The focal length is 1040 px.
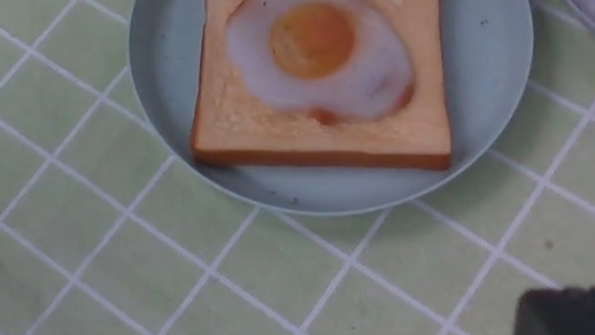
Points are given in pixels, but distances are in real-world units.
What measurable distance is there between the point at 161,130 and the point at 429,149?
0.401ft

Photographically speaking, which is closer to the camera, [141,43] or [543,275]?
[543,275]

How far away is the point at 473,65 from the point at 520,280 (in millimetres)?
104

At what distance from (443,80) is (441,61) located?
10 millimetres

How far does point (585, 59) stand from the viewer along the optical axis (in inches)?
19.99

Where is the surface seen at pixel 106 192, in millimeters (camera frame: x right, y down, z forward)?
(-91, 12, 490)

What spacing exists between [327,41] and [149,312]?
5.81 inches

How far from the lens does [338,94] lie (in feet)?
1.562

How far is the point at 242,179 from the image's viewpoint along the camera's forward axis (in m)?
0.485

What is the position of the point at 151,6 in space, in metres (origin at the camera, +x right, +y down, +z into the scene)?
(-0.073, -0.081, 0.515)

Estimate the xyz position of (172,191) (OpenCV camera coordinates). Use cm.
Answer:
(-5.9, 1.1, 49.0)

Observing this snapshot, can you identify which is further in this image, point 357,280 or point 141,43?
point 141,43

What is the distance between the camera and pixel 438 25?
19.54 inches

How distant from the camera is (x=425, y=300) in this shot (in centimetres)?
46.5

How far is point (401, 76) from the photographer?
48.0 centimetres

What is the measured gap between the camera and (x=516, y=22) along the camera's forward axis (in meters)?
0.501

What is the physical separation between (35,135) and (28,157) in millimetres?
12

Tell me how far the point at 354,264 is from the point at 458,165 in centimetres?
6.4

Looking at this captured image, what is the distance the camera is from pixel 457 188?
1.591 ft

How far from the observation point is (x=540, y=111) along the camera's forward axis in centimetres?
49.8
